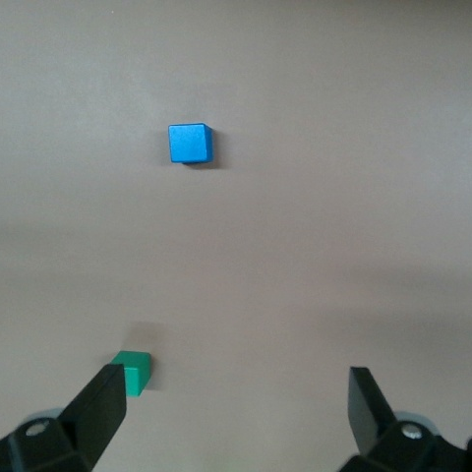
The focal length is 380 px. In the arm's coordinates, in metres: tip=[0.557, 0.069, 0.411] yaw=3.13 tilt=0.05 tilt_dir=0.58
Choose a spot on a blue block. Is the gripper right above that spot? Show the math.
Blue block: at (190, 140)
Going straight down, the gripper lands at: (268, 236)
Offset right in the picture ≈ -0.102 m
Offset up in the picture ≈ 0.140 m
Picture right, in the arm's axes = (cos(yaw), sin(yaw)) = (cos(3.13), sin(3.13)) = (-1.000, 0.012)
Picture up, in the arm's axes = (-sin(yaw), cos(yaw)) = (-0.012, -1.000)
Move = offset right · picture right + offset up · picture up = -0.102 · (-1.000, 0.012) + 0.140 · (-0.012, -1.000) = (0.100, -0.141) m
New position = tip + move = (0.557, 0.069) + (0.100, -0.141) = (0.657, -0.072) m
Length of the move = √(0.100² + (-0.141)²) = 0.173 m
Lined up (within 0.02 m)? 0.173 ≥ 0.02, so no
